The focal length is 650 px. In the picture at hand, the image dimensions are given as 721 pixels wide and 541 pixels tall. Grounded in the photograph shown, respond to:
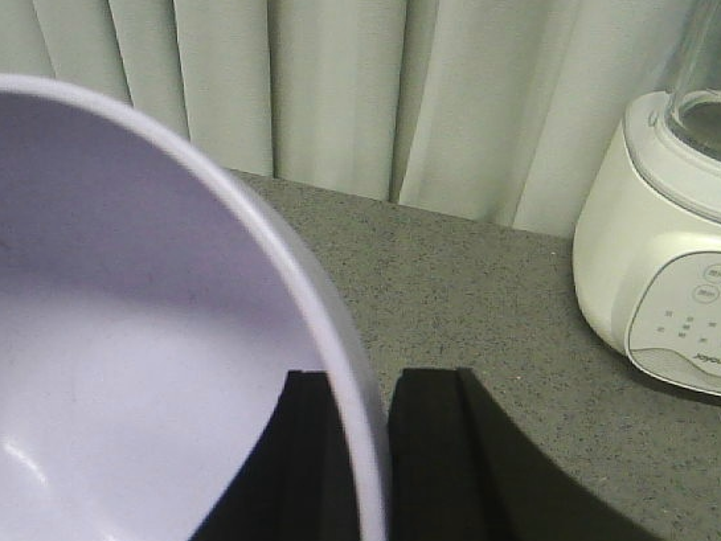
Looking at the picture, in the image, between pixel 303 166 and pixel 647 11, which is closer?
pixel 647 11

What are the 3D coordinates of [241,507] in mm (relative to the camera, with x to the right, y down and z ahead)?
(-14, 27, 78)

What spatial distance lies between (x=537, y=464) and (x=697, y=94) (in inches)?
20.26

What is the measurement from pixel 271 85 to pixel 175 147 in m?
0.59

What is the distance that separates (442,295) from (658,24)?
0.942 ft

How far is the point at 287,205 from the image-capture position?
68.2cm

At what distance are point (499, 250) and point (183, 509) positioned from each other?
53.3 cm

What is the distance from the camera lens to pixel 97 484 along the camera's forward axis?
160 mm

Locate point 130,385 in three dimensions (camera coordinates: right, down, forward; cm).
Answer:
(-5.5, 2.7, 15.9)

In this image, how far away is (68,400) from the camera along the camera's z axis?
0.530 ft

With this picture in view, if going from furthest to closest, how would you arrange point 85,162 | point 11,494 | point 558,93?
point 558,93
point 11,494
point 85,162

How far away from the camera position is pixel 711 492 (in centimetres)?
46.6

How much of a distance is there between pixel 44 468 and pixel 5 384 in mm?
22

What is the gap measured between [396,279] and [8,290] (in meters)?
0.47

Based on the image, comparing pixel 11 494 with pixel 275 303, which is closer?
pixel 275 303

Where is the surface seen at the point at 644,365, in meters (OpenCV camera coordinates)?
(0.219, 0.073, 0.505)

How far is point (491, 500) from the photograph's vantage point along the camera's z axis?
78 millimetres

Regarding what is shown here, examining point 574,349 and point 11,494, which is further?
point 574,349

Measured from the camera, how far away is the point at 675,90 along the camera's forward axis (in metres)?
0.51

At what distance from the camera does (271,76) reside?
0.66 m

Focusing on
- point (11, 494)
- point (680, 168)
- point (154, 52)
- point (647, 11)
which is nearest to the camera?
point (11, 494)

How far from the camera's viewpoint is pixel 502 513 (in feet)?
0.24

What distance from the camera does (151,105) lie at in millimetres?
693
